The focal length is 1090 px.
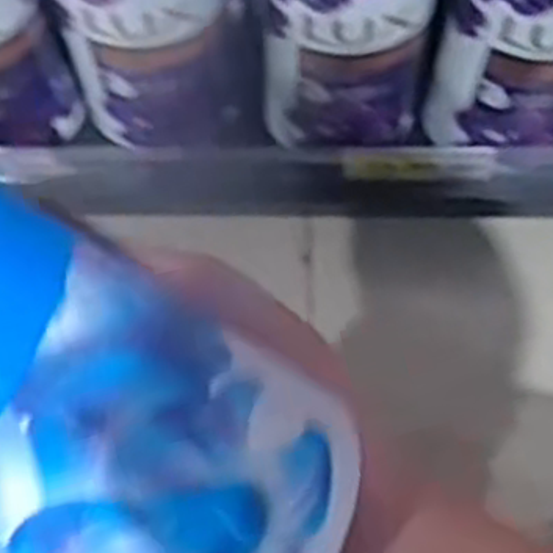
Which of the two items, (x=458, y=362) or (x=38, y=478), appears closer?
(x=38, y=478)

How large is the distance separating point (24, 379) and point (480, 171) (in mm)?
579

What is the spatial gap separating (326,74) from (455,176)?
131mm

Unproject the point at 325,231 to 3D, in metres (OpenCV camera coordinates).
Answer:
(0.036, -0.033, 0.814)

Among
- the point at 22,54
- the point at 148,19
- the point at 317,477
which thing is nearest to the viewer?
the point at 317,477

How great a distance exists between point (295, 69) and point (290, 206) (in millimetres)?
138

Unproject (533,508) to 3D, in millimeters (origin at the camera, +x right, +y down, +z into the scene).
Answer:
(182, 164, 763)

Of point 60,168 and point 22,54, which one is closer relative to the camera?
point 22,54

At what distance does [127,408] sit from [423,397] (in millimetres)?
619

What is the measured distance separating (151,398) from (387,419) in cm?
60.5

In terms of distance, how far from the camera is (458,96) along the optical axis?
669 millimetres

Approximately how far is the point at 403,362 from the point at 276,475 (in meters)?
0.600

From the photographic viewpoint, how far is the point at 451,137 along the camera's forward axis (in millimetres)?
727

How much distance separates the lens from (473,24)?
1.999 feet

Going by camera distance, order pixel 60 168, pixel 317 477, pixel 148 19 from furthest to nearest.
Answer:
pixel 60 168 > pixel 148 19 > pixel 317 477

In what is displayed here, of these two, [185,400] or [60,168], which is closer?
[185,400]

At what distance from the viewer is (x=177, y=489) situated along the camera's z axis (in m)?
0.192

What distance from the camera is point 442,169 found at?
71.8 centimetres

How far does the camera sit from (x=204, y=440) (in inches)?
7.73

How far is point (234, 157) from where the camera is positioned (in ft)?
2.419

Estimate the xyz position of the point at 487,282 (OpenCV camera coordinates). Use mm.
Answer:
(154, 5, 798)

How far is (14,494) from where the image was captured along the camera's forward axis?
17.9 cm

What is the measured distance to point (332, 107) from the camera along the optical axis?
674 mm
